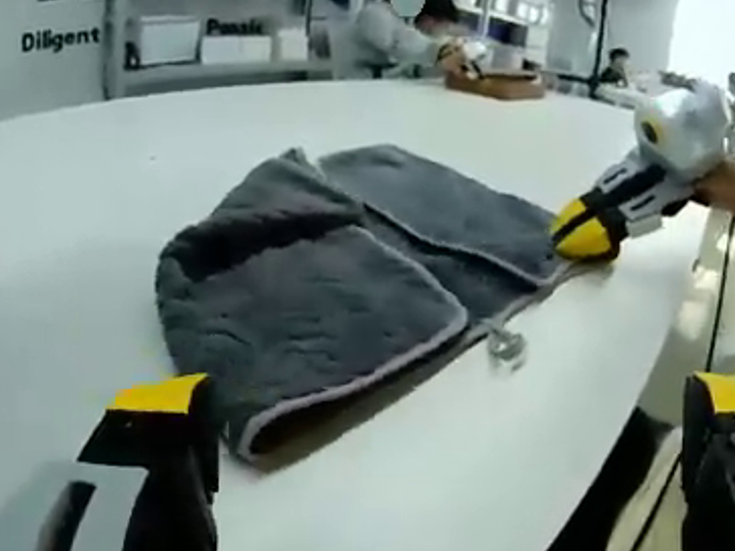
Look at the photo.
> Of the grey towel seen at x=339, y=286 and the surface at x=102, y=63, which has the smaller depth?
the grey towel seen at x=339, y=286
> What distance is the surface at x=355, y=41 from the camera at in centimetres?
roughly 165.4 cm
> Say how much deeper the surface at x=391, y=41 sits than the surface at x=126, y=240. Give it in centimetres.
roughly 121.9 cm
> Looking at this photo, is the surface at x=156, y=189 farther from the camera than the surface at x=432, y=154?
no
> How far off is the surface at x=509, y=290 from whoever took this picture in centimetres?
roughly 31.0 cm
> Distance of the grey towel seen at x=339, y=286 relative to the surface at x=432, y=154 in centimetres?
roughly 41.4 cm
